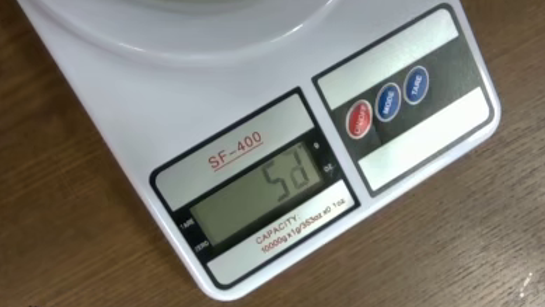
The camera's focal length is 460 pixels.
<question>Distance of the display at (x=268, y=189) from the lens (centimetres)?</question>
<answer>It's roughly 18.0 cm from the lens.</answer>
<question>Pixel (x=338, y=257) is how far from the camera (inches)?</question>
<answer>The camera is 8.0 in from pixel (x=338, y=257).</answer>
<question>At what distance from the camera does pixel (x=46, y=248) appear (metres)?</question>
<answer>Approximately 0.183 m.</answer>
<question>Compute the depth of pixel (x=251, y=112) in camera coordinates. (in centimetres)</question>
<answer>17.6 cm.</answer>
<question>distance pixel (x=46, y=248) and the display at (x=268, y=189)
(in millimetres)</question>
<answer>It comes to 93 mm.</answer>
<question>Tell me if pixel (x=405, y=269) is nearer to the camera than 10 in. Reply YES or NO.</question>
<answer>YES</answer>
